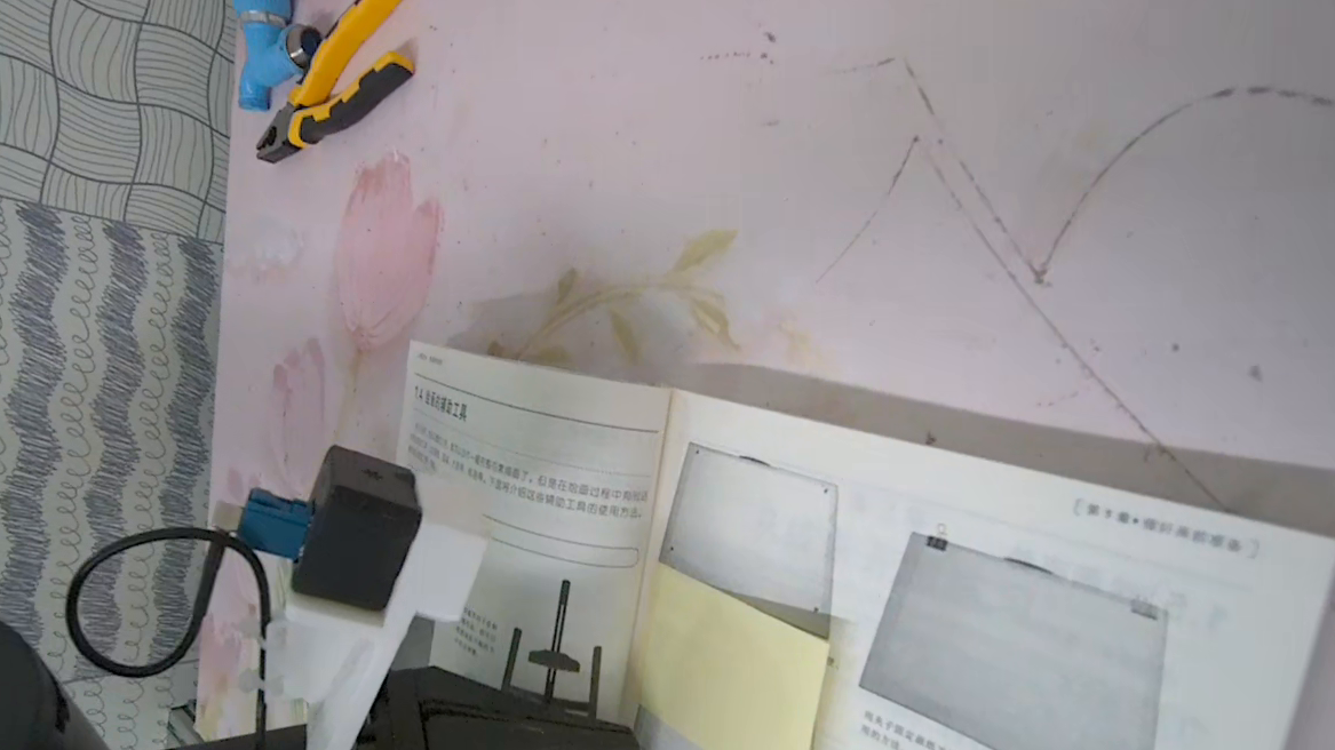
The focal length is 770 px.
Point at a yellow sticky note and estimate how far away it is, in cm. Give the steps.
Pixel: (729, 672)
Edge pixels: (638, 646), (814, 730)
Size in the image = √((814 - 638)² + (730 - 646)²) = 195 px
Real size ≈ 6.9 cm
Depth = focal length × real size / size in the image = 770 × 6.9 / 195 = 27.2 cm
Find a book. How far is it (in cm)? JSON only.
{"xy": [951, 663], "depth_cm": 21.4}
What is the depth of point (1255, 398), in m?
0.177
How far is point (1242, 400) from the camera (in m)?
0.178
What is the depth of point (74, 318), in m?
0.599
